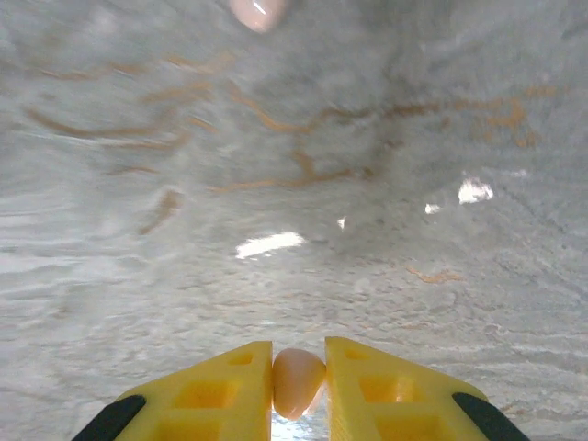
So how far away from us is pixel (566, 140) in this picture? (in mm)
83
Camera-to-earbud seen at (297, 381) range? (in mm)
85
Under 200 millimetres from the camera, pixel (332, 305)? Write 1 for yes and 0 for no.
1
